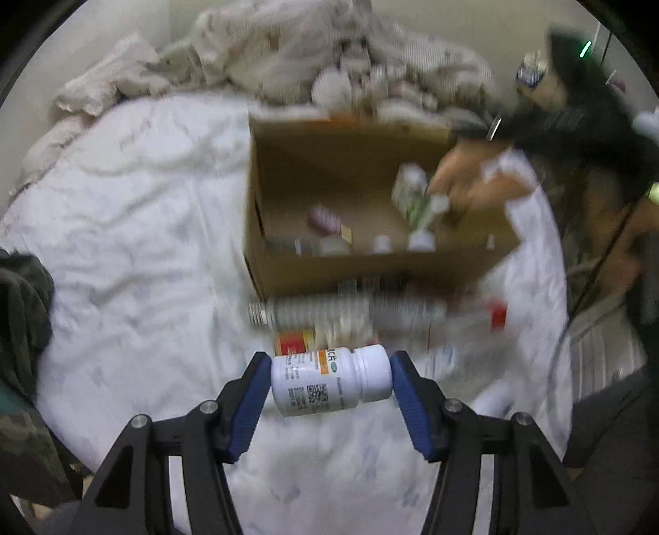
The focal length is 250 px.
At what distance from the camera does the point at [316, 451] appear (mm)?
192
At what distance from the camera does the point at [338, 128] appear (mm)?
263
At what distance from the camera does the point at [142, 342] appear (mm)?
217
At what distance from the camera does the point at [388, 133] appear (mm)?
277
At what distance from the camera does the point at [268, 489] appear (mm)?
166
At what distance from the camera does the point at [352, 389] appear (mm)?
110
